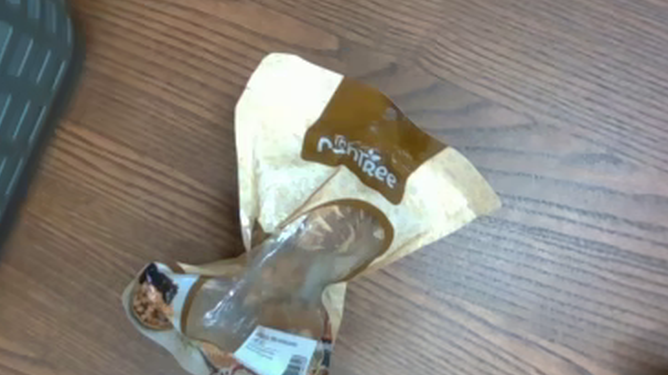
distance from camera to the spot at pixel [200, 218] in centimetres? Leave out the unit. 39.3
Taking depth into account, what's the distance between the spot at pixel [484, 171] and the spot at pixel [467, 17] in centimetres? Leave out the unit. 9.7
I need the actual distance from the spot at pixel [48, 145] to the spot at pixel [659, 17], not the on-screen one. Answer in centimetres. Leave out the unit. 40.0
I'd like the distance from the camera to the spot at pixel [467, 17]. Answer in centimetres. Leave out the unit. 39.3
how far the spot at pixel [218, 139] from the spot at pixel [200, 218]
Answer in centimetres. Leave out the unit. 5.4
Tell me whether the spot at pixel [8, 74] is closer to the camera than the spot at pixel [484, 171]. Yes
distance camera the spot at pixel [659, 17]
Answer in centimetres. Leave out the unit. 38.8
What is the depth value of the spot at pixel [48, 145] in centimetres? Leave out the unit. 39.9
